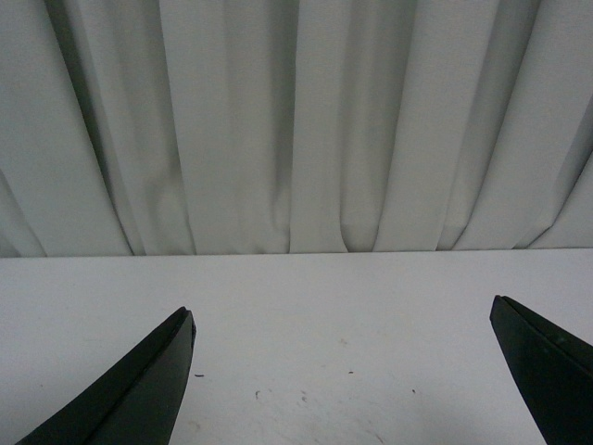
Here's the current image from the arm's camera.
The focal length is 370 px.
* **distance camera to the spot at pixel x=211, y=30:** 369 mm
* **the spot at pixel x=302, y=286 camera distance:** 511 mm
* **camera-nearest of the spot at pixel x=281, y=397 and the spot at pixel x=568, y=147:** The spot at pixel x=281, y=397
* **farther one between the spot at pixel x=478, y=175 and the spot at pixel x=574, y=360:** The spot at pixel x=478, y=175
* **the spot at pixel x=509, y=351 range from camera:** 90 mm
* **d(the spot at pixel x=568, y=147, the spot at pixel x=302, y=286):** 378 mm
